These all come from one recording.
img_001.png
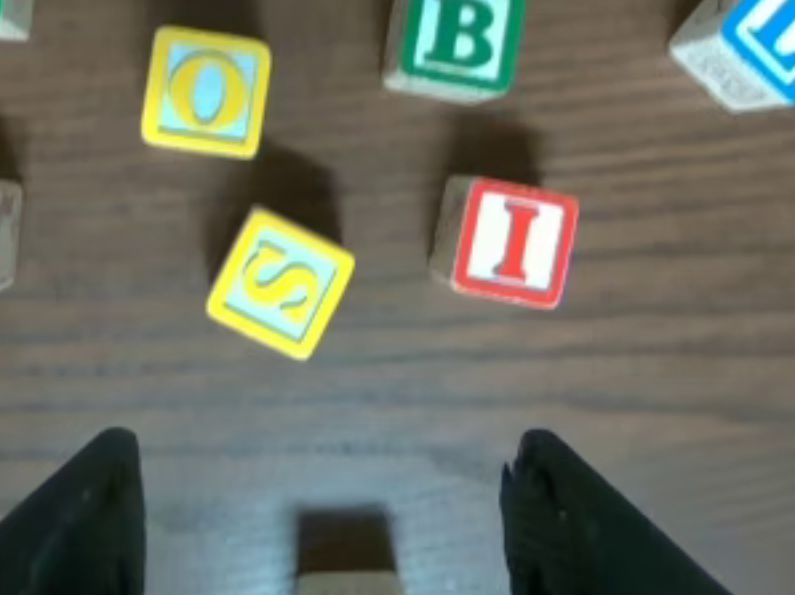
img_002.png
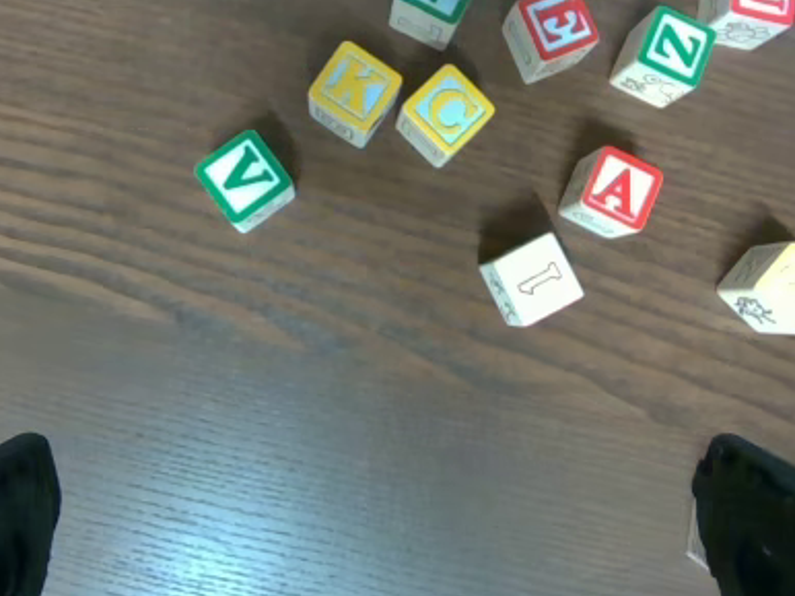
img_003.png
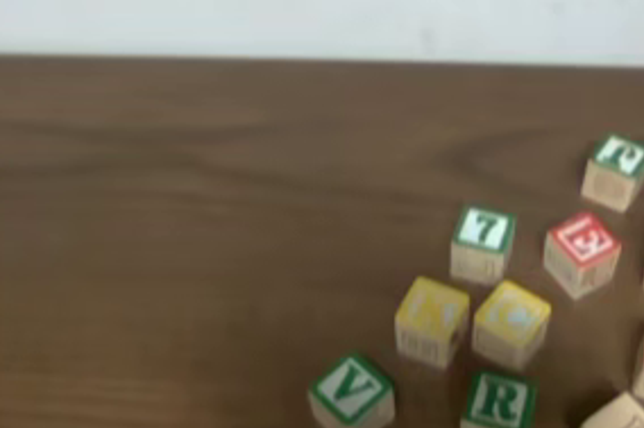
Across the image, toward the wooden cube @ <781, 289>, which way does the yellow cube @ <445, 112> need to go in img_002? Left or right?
Right.
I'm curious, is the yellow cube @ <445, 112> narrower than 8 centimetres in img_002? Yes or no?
Yes.
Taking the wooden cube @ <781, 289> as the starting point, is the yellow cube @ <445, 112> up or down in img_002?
Up.
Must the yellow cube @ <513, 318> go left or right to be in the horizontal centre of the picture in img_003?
Left.
